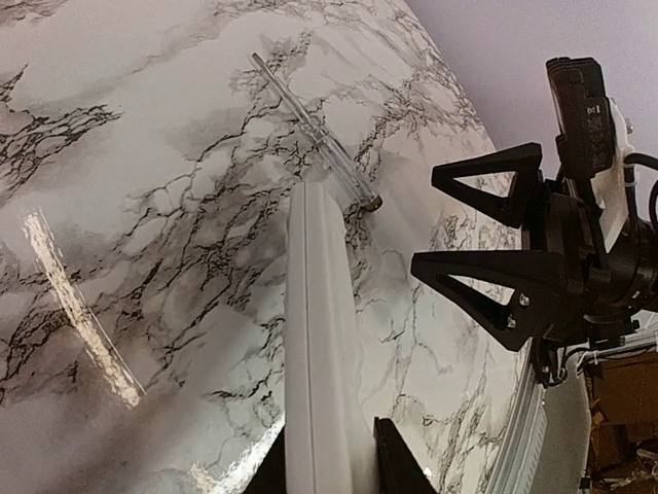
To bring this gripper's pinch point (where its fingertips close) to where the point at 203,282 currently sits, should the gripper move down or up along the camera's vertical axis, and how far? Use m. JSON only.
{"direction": "up", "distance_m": 0.041}

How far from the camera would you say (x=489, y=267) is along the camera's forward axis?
155 millimetres

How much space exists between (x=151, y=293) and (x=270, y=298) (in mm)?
58

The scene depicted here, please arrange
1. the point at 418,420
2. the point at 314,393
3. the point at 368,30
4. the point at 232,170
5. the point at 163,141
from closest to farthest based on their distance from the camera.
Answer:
the point at 314,393 → the point at 163,141 → the point at 232,170 → the point at 418,420 → the point at 368,30

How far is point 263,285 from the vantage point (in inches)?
6.50

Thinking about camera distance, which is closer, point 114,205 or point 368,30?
point 114,205

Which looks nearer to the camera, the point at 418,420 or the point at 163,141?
the point at 163,141

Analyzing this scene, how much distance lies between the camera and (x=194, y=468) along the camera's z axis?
11.5cm

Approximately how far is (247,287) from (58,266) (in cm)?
8.6

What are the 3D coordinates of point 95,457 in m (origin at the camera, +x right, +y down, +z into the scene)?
(-0.088, 0.074, 0.091)

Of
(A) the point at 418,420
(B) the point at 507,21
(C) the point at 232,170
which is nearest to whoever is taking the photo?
(C) the point at 232,170

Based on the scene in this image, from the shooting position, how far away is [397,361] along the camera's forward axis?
0.21 meters

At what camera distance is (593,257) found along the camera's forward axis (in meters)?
0.14

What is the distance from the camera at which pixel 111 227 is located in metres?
0.12

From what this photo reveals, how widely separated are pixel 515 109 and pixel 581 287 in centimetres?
51.8

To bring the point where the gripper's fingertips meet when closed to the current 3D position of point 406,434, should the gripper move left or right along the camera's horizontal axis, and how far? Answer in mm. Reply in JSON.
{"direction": "right", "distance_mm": 45}

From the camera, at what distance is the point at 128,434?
0.338 feet

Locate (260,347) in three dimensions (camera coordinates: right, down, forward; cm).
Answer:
(-3.5, 4.3, 15.4)

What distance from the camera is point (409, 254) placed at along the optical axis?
0.843 ft

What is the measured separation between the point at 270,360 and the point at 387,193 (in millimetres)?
157

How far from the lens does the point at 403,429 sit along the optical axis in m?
0.20

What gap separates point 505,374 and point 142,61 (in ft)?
1.35

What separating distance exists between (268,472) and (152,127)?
0.15 m

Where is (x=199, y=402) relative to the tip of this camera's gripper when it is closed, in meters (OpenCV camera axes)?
(-0.057, 0.008, 0.034)

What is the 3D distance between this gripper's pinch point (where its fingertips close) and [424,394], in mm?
152

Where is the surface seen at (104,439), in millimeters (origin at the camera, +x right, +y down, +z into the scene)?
(-85, 68, 96)

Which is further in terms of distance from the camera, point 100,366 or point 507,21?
point 507,21
